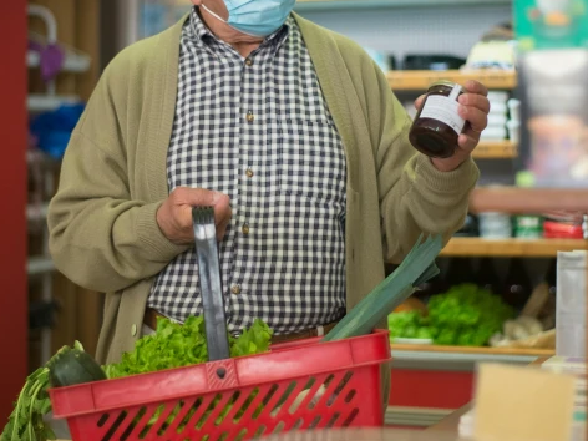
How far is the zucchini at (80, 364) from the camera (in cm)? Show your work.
Opposite edges: (48, 373), (104, 373)
Actual size ≈ 7.4 cm
Apparent size = 104 − 48 = 56 px
Focal length ≈ 1130 px
Depth = focal length × actual size / apparent size = 1130 × 7.4 / 56 = 149.3 cm
